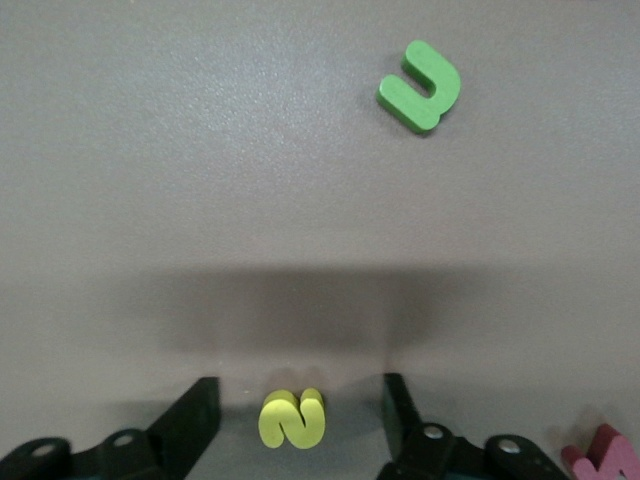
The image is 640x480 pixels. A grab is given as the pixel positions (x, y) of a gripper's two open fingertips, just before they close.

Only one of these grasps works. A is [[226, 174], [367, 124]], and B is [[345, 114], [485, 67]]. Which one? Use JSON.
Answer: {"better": "B", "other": "misses"}

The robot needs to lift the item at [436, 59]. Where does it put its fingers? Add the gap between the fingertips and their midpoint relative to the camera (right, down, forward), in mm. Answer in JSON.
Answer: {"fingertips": [[366, 47], [467, 132]], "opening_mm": 46, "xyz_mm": [33, -54, 136]}

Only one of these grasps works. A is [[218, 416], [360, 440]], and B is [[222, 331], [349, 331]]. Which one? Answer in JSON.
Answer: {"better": "A", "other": "misses"}

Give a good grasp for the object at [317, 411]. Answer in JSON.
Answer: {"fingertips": [[232, 422], [354, 411]]}

